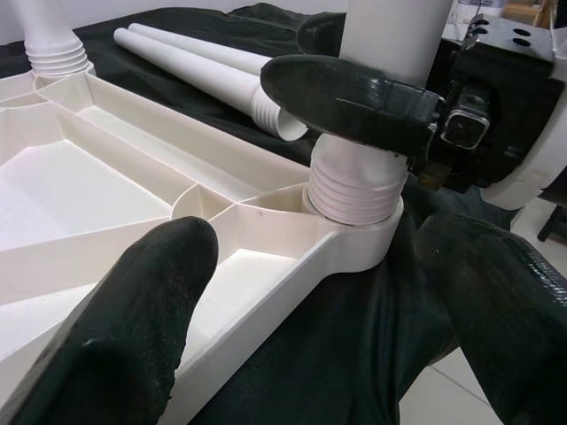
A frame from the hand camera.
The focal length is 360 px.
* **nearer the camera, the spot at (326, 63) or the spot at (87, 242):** The spot at (326, 63)
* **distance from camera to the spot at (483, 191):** 14.7 centimetres
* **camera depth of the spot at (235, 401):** 14.2 centimetres
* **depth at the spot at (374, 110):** 12.8 centimetres
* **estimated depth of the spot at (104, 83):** 32.1 centimetres
